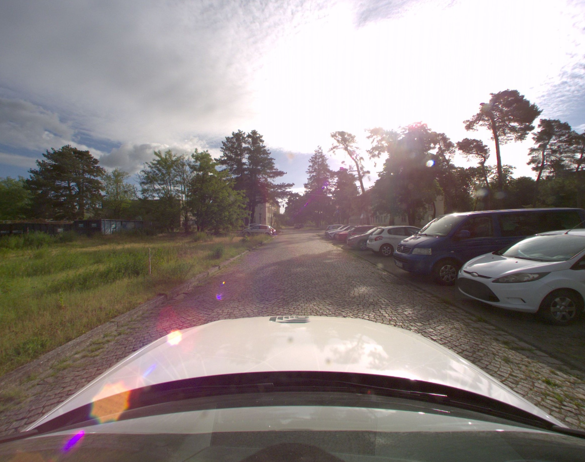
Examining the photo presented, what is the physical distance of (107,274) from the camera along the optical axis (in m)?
5.99

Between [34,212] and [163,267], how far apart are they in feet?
193

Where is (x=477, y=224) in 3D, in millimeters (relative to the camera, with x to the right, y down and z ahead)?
(5676, -196, 7611)

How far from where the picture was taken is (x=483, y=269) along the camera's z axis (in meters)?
4.72

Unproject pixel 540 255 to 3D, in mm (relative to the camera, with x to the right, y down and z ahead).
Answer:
(4636, 440, 4688)

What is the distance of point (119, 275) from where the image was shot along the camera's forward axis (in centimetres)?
597

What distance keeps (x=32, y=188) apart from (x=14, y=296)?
2471 inches

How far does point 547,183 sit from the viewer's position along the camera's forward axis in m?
49.6

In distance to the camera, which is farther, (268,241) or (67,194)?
(67,194)

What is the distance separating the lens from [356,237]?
14.9 m

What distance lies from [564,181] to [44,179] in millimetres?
101112

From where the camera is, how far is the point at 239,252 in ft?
41.9

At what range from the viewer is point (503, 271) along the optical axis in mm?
4408

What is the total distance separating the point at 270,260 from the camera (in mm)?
10546

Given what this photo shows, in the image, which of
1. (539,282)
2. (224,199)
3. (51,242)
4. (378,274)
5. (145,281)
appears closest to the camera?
(539,282)

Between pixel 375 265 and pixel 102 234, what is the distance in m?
21.7

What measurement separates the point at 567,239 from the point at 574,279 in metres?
2.11

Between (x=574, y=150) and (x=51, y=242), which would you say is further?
(x=574, y=150)

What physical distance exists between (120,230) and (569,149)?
245 ft

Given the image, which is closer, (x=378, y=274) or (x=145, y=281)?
(x=145, y=281)

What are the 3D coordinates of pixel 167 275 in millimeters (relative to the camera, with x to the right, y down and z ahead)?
(-3494, 1239, 6733)

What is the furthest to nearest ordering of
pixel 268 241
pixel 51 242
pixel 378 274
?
pixel 268 241 → pixel 51 242 → pixel 378 274

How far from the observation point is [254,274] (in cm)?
765
